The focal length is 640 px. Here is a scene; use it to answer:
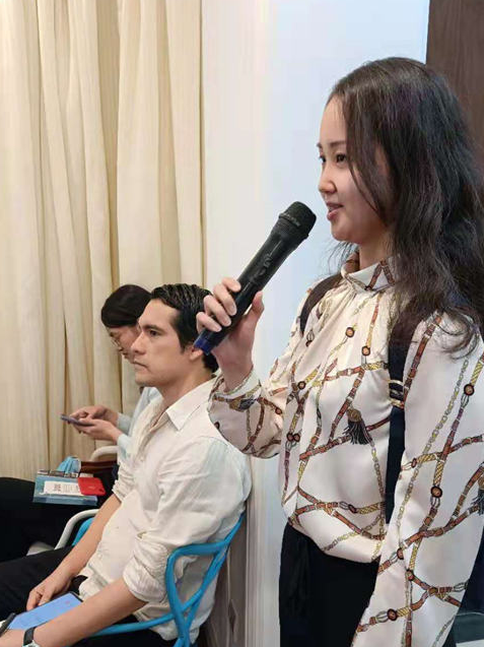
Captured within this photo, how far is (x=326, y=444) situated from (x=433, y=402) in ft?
0.55

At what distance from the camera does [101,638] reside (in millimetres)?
1349

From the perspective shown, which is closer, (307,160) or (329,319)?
(329,319)

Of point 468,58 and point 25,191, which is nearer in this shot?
point 468,58

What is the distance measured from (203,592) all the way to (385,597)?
75 cm

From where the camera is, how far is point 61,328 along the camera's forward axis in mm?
2147

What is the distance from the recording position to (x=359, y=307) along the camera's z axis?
2.78 feet

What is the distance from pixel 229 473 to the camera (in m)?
1.30

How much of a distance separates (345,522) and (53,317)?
5.09ft

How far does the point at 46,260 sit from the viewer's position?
212 cm

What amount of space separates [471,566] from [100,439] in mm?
1478

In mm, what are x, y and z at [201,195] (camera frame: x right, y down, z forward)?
(-132, -417, 2132)

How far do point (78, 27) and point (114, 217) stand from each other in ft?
1.86

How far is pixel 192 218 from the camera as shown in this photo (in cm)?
211

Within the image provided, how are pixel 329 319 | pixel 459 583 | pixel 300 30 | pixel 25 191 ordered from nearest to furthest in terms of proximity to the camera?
pixel 459 583, pixel 329 319, pixel 300 30, pixel 25 191

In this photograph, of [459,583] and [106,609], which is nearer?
[459,583]

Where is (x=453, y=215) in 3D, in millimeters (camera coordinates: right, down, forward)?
(258, -131, 791)

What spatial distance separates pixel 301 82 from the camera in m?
1.25

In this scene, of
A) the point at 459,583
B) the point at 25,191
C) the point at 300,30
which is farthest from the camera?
the point at 25,191

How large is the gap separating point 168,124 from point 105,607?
147 cm

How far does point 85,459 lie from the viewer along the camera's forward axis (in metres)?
2.22

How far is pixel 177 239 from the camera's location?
7.12 ft

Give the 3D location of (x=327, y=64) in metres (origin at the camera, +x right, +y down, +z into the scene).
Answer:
(0.16, -0.49, 1.25)
